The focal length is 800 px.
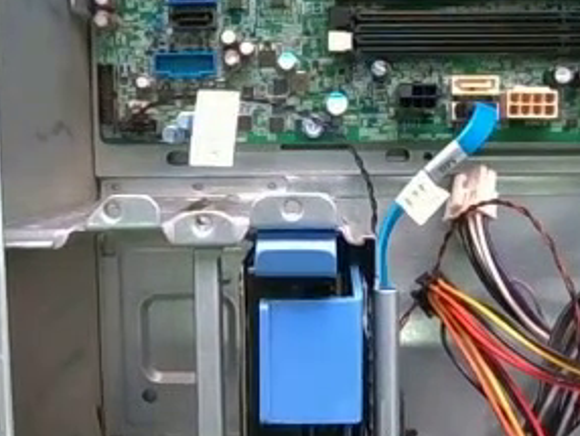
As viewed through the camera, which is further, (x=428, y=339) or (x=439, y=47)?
(x=428, y=339)

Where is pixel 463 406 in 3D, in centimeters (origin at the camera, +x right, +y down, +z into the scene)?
(7.1, 7.7, 32.6)

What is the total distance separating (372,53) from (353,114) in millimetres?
23

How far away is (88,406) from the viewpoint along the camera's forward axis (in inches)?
11.86

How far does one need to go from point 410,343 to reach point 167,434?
0.351 ft

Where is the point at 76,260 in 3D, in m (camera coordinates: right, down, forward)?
(-0.078, 0.016, 0.294)

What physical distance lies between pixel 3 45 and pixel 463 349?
0.168m

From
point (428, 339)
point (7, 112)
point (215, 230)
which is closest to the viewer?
point (215, 230)

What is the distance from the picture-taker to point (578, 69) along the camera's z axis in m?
0.290

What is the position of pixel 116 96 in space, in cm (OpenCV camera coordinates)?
(-6.5, -4.5, 30.2)

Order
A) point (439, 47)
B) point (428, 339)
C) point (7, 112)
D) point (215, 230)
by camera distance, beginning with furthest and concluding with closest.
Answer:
point (428, 339) → point (439, 47) → point (7, 112) → point (215, 230)

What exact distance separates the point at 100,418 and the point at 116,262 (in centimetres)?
6.2

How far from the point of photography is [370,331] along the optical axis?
0.177 meters

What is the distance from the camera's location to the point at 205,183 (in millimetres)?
317

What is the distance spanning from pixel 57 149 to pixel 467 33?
0.152 meters

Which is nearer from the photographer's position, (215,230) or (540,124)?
(215,230)

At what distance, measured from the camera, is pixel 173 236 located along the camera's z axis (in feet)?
0.544

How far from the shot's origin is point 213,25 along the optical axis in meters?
0.296

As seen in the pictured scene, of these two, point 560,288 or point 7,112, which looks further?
point 560,288

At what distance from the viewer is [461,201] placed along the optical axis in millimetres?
303

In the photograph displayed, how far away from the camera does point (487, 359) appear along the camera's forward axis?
0.853ft

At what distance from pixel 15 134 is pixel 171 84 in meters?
0.078

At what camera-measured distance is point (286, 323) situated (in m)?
0.166
